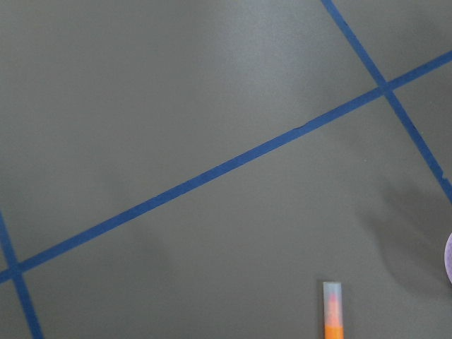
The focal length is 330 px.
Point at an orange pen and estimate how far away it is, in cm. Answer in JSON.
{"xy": [332, 289], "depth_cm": 29.0}
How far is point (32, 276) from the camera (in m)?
0.305
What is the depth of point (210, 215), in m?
0.313
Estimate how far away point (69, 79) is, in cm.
34.0
